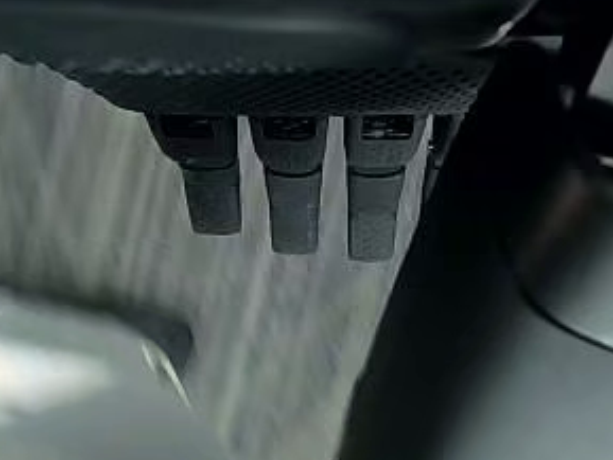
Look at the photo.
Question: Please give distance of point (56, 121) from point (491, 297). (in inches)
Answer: About 22.6 in

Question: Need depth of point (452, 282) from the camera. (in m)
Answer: About 0.060 m

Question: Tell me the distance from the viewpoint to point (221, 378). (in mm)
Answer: About 612 mm

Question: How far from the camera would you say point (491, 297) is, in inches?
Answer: About 2.2 in

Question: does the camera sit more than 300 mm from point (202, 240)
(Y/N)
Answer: Y

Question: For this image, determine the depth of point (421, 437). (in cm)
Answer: About 6.5 cm

